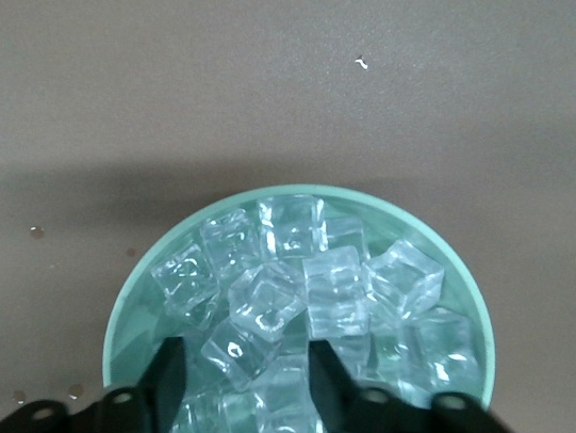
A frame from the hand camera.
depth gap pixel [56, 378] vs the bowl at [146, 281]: 50 mm
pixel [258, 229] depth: 159 mm
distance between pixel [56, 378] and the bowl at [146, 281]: 96 mm
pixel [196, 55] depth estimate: 171 mm
